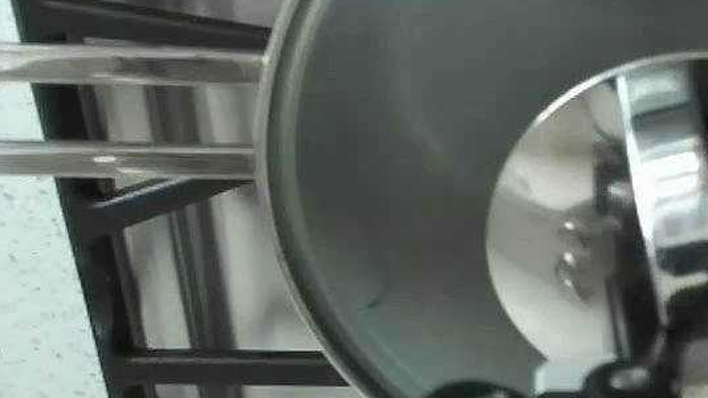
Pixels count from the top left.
### Measure how far pixel (x=17, y=366) and the arched handle @ (x=675, y=181) are from each other.
14 inches

### Which sits in front relative to the camera, pixel (x=170, y=369) or the arched handle @ (x=675, y=181)?
the arched handle @ (x=675, y=181)

### Depth-wise, which is further back, pixel (x=385, y=303) or pixel (x=60, y=239)?
pixel (x=60, y=239)

### Which is more close to camera, pixel (x=706, y=242) or pixel (x=116, y=215)?
pixel (x=706, y=242)

### Distance from camera to pixel (x=17, y=366) minus distance to pixel (x=435, y=234): what is it?
9 inches

